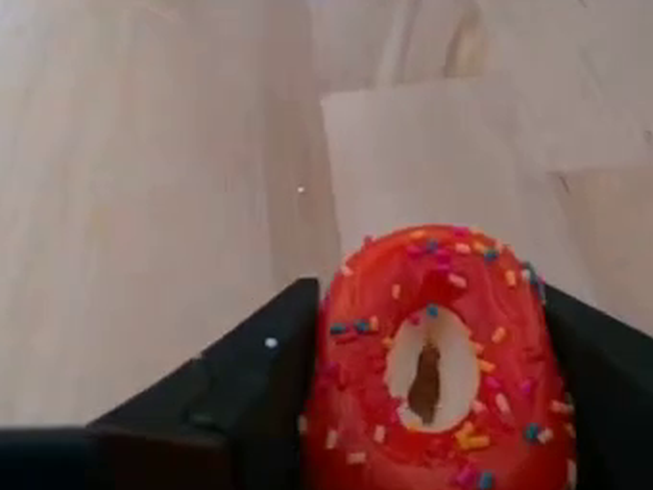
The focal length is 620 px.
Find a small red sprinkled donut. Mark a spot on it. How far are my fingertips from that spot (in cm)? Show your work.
Where the fingertips would meet: pixel (424, 315), depth ≈ 11.0 cm
Small red sprinkled donut: pixel (440, 412), depth ≈ 8.7 cm
Ahead = object depth - fingertip depth = 8.7 - 11.0 = -2.3 cm
Right of the fingertips ≈ 0.0 cm
Down from the fingertips ≈ 1.0 cm
Distance = √(ahead² + right² + down²) = √((-2.3)² + 0.0² + 1.0²) = 2.5 cm
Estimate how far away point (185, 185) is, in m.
0.13
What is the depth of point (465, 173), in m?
0.13
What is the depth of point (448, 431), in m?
0.08
